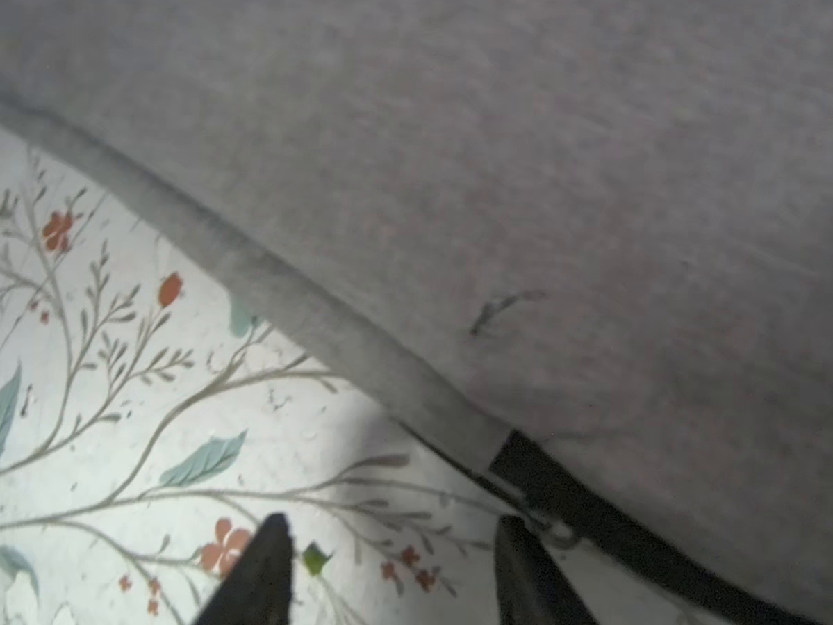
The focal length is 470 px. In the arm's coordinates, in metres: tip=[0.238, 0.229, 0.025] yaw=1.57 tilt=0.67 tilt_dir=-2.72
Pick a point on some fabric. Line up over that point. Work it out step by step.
Fabric: at (619, 150)
Going straight down, the gripper lands at: (414, 525)
Offset right in the picture ≈ 0.043 m
Offset up in the picture ≈ 0.067 m
Picture right, in the arm's axes = (cos(yaw), sin(yaw)) = (cos(1.57), sin(1.57)) = (0.001, 1.000)
Picture up, in the arm's axes = (-sin(yaw), cos(yaw)) = (-1.000, 0.001)
Move = offset right · picture right + offset up · picture up = 0.043 · (0.001, 1.000) + 0.067 · (-1.000, 0.001) = (-0.067, 0.043) m
New position = tip + move = (0.238, 0.229) + (-0.067, 0.043) = (0.171, 0.272) m
Distance to move = √((-0.067)² + 0.043²) = 0.080 m
Already lined up (within 0.02 m)? 0.080 ≥ 0.02, so no
